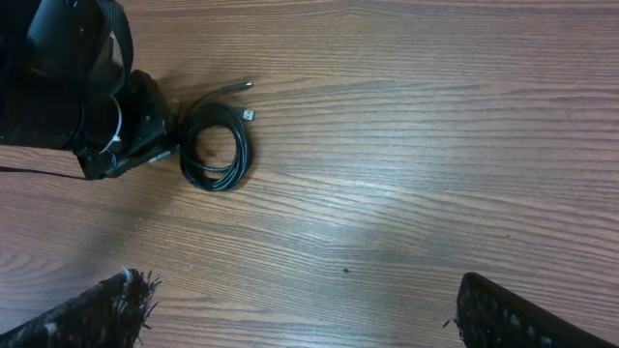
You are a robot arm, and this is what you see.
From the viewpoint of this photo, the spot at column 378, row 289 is 13.6 inches away.
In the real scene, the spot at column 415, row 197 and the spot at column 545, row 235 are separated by 5.1 inches, point to point.
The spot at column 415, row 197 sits 13.6 inches from the camera.
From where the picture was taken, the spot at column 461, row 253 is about 13.0 inches away.
